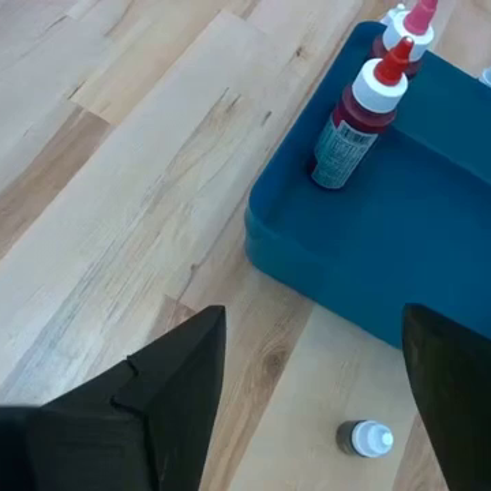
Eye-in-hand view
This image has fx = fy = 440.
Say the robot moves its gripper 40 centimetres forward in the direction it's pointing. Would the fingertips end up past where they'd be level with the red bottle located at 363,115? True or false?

True

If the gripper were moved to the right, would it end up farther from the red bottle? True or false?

False

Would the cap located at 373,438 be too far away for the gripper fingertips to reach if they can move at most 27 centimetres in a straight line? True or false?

False

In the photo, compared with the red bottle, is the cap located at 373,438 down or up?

down

